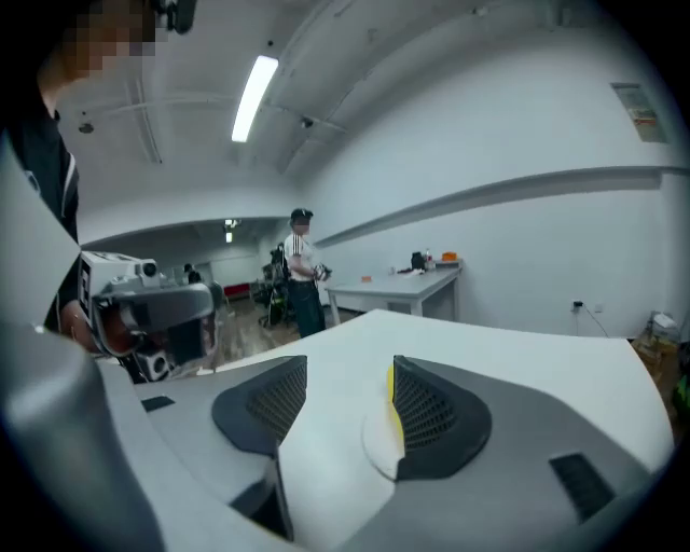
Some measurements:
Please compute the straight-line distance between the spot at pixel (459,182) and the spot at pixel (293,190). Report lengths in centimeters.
They're about 295.6 cm apart.

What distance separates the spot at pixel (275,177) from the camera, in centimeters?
It's about 279.8 cm away.

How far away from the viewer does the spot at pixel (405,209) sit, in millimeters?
Roughly 1639 mm.

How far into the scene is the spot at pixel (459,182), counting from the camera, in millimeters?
Estimated at 1152 mm.

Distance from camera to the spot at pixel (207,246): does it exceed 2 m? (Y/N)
Y

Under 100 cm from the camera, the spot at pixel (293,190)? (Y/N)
N

